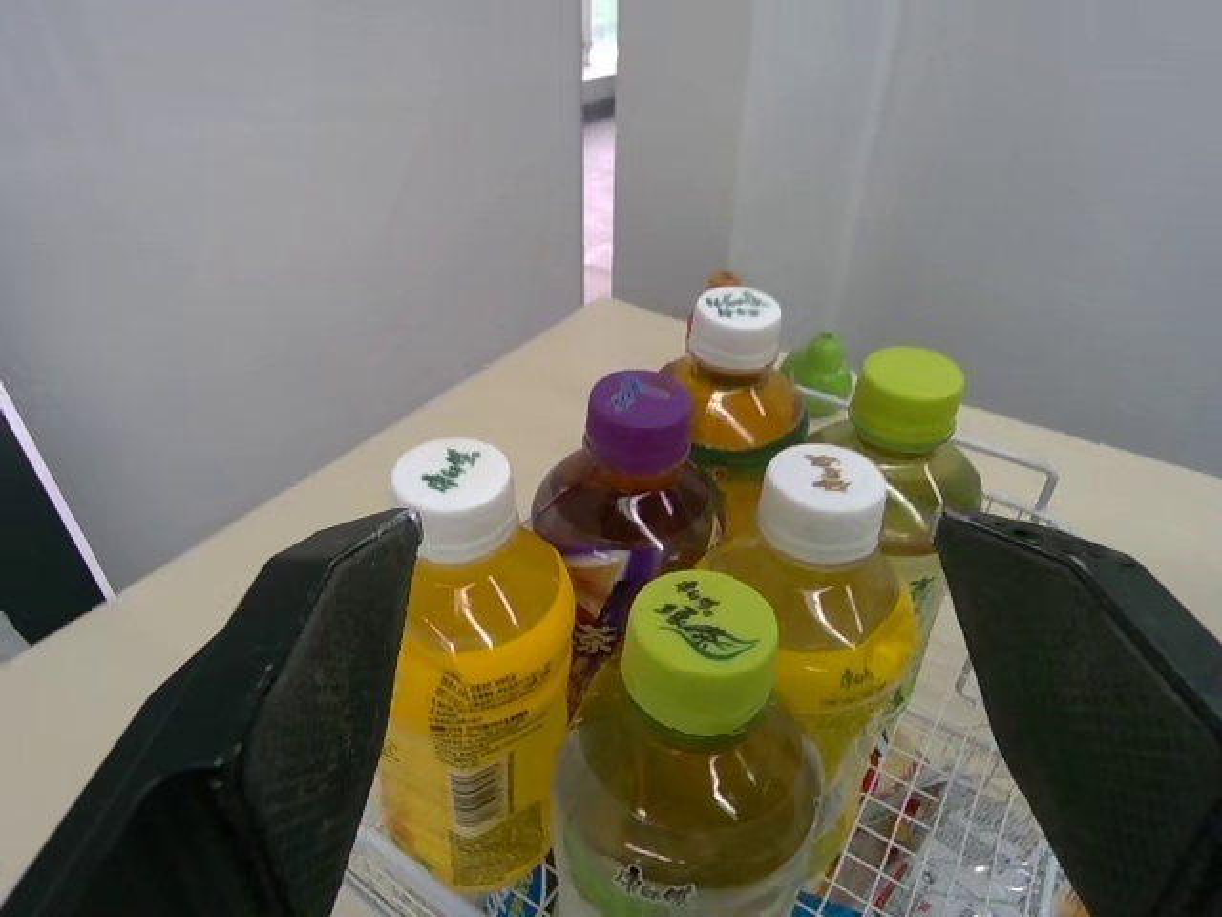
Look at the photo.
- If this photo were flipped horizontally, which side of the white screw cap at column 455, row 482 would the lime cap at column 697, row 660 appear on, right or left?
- left
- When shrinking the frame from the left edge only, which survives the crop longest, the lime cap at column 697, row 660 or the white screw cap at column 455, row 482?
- the lime cap
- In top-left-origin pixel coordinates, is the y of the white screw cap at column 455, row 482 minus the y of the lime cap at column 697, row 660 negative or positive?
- negative
